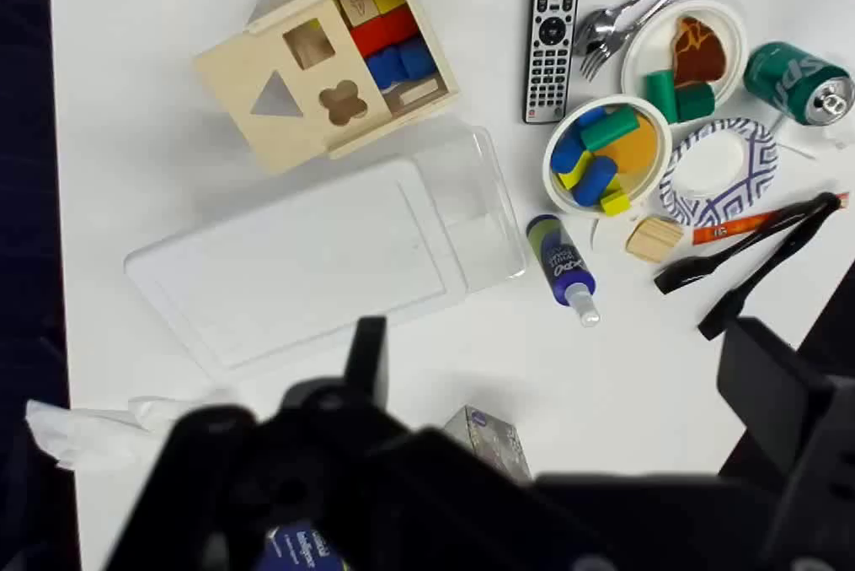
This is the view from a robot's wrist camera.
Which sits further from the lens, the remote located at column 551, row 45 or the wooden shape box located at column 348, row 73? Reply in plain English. Farther: the remote
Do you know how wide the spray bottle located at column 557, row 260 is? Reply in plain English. Close to 1.9 inches.
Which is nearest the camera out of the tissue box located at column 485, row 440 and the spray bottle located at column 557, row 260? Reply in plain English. The spray bottle is closer.
